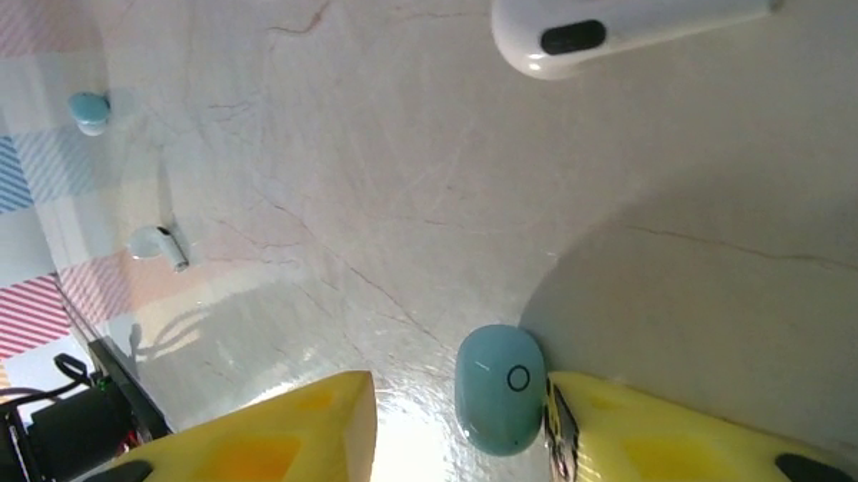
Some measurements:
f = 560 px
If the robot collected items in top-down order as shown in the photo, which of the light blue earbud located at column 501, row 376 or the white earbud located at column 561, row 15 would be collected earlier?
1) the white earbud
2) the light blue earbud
1
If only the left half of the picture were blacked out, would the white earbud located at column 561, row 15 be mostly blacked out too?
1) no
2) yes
1
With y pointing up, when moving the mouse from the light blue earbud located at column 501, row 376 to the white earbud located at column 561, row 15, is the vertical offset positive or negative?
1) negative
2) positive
2
